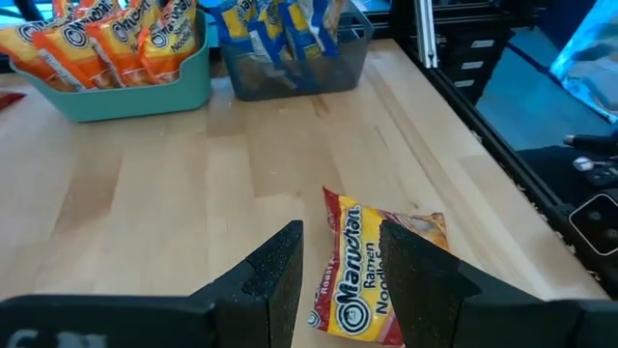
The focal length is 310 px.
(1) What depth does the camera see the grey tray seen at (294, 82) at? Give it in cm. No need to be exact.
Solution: The grey tray seen at (294, 82) sits about 42 cm away.
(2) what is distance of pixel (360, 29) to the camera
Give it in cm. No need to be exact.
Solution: It's about 42 cm away.
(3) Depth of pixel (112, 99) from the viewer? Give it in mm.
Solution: I'd estimate 364 mm.
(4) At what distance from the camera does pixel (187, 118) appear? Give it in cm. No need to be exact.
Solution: It's about 40 cm away.
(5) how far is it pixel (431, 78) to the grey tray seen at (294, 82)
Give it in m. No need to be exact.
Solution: 0.22 m
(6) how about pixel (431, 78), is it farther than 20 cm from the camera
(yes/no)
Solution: yes
